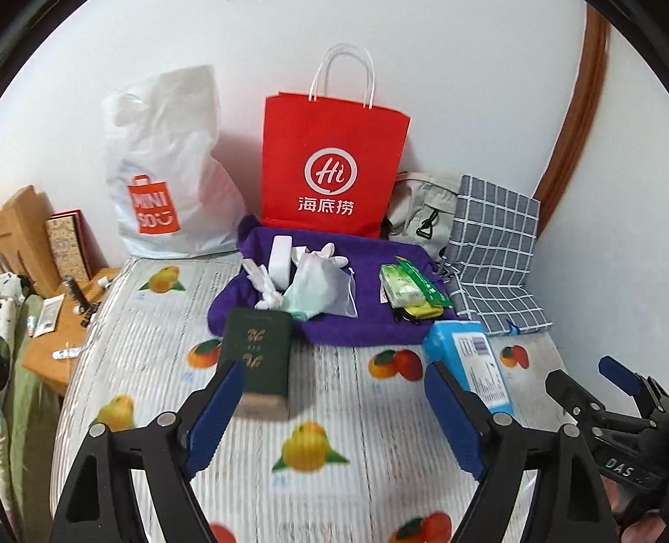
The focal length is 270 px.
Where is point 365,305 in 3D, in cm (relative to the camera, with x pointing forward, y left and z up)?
(42.4, -4.9, -5.4)

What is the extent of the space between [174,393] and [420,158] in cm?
61.6

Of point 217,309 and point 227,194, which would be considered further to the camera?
point 227,194

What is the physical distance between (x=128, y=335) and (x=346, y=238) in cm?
40.9

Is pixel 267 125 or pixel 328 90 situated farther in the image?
pixel 328 90

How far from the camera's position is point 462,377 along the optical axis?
0.288 metres

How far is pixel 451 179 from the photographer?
1.511 feet

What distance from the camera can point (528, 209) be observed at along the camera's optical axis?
47.3 cm

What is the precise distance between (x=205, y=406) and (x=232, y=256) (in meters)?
0.417

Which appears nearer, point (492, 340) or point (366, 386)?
point (366, 386)

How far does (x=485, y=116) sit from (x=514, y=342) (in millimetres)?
487

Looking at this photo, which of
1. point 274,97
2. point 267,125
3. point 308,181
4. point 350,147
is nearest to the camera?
point 274,97

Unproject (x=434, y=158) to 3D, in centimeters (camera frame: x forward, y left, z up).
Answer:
(53.4, -22.0, 25.6)

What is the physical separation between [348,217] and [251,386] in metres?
0.337

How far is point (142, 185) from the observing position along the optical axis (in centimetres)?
30.1

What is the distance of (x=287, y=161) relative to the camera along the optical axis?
0.403 metres

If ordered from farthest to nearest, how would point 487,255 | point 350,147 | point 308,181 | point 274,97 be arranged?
point 487,255
point 308,181
point 350,147
point 274,97

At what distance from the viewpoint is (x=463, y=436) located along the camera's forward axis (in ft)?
0.229

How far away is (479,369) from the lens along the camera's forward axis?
30.0 cm

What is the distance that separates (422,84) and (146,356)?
66.0 cm

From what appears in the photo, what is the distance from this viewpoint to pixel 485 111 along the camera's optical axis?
0.451m

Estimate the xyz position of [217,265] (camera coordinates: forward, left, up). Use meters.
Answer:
(0.435, 0.201, 0.013)

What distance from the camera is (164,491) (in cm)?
3.8
